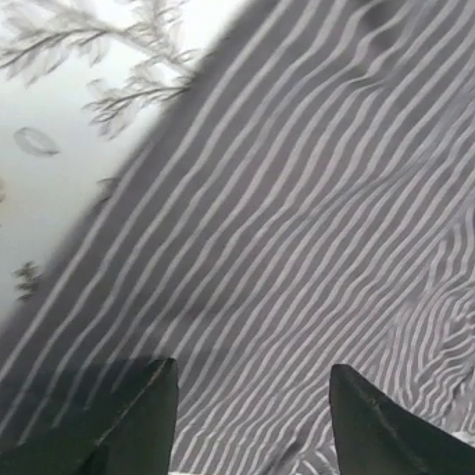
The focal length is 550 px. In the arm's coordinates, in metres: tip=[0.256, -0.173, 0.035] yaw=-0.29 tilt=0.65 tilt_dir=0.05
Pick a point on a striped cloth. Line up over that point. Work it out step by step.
Striped cloth: at (399, 185)
Going straight down, the gripper lands at: (211, 333)
Error right in the image ≈ 0.070 m
Error up in the image ≈ 0.030 m
Image right, in the arm's axes = (cos(yaw), sin(yaw)) = (cos(-0.29), sin(-0.29)) = (0.958, -0.286)
Image up, in the arm's axes = (-sin(yaw), cos(yaw)) = (0.286, 0.958)
Move = error right × image right + error up × image up = 0.070 × (0.958, -0.286) + 0.030 × (0.286, 0.958) = (0.076, 0.009) m
Goal = tip + move = (0.256, -0.173) + (0.076, 0.009) = (0.332, -0.164) m
Distance to move = √(0.076² + 0.009²) = 0.077 m
Lined up to begin with (within 0.02 m)? 0.077 ≥ 0.02, so no
